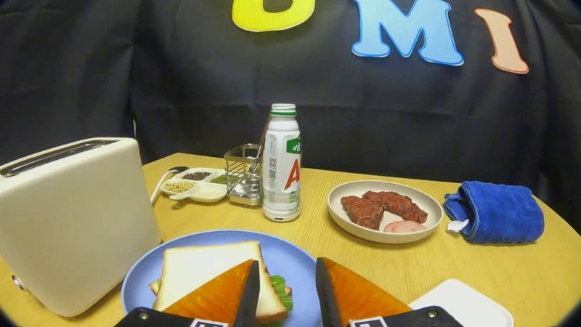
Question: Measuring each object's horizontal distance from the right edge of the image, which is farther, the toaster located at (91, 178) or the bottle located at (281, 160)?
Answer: the toaster

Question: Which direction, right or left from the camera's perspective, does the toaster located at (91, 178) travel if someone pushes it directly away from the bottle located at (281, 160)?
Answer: left

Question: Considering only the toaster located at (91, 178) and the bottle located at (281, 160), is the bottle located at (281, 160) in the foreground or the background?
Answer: the background

